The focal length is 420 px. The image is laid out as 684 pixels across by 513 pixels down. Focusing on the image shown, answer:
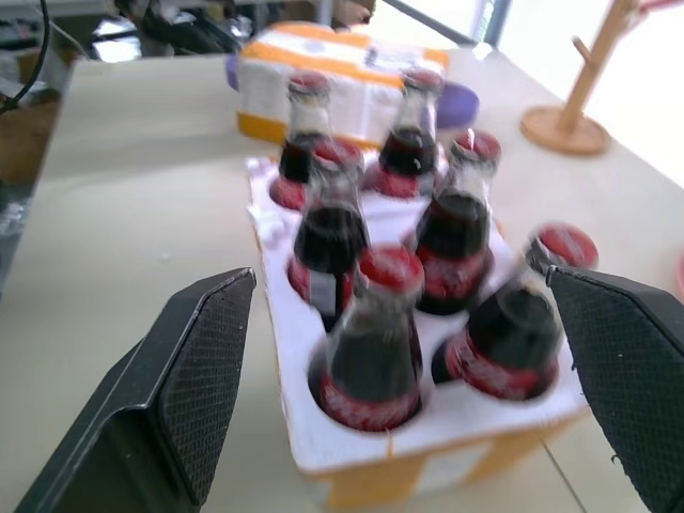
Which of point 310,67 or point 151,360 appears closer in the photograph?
point 151,360

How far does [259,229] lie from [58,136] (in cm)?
43.4

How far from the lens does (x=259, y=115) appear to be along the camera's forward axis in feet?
1.73

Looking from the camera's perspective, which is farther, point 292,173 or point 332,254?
point 292,173

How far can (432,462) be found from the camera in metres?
0.21

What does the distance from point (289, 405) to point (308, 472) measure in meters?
0.03

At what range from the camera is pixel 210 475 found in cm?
7.1

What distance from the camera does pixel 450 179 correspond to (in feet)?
0.80

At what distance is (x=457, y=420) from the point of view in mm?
205

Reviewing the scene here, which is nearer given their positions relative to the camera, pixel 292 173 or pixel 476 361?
pixel 476 361

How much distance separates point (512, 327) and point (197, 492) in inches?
6.49

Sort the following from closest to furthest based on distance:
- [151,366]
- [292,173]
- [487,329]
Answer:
[151,366] < [487,329] < [292,173]

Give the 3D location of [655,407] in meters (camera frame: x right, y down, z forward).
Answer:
(0.051, 0.024, 0.067)

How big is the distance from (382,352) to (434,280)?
10.2cm

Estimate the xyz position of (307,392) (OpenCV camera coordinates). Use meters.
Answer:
(-0.016, 0.069, 0.214)

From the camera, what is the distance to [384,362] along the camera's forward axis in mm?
179

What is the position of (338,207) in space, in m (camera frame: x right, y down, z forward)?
(0.000, -0.027, 0.231)

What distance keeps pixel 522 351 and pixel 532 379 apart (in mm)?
20

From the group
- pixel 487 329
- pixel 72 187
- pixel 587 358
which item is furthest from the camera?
pixel 72 187

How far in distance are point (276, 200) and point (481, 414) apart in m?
0.21

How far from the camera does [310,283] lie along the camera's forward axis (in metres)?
0.25

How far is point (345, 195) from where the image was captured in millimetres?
229

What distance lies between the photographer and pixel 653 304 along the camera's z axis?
72 mm
